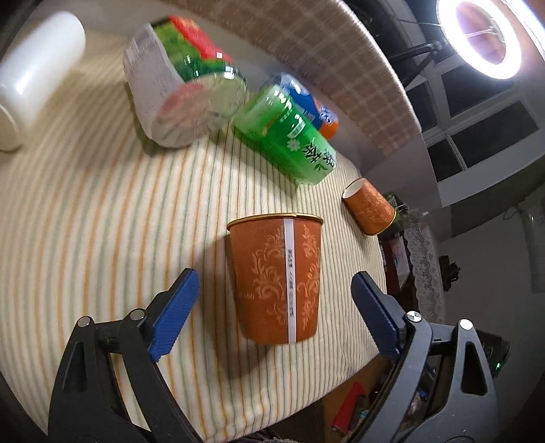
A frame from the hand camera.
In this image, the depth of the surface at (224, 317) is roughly 145 millimeters.
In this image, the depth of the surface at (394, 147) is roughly 446 millimeters.
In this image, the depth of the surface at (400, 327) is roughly 62 millimeters.
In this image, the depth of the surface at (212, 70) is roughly 103 millimeters.
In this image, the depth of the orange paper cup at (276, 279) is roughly 125 millimeters.
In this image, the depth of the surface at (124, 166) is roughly 126 millimeters.
